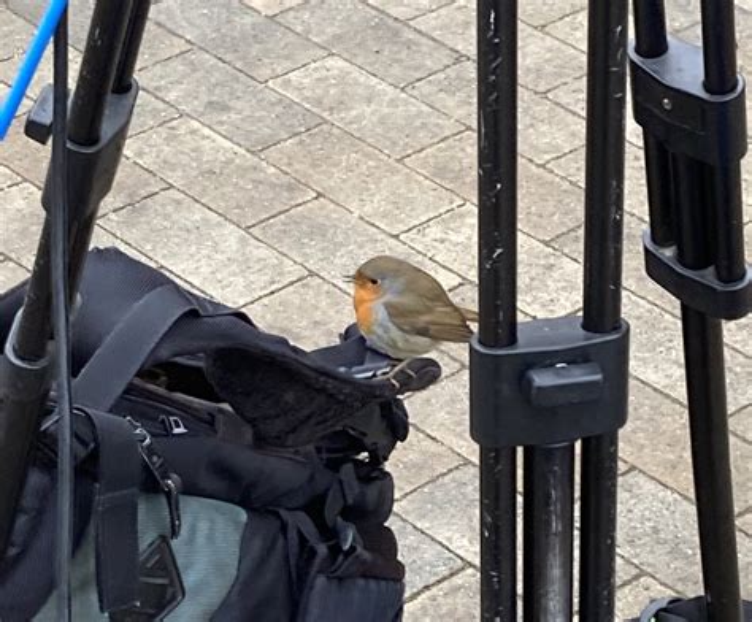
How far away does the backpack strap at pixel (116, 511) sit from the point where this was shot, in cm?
231.5 cm
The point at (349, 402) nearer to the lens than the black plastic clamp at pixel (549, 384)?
no
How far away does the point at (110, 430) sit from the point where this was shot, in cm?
231.3 cm
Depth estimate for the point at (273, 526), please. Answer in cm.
245.1 cm
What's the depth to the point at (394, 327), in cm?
303.8 cm
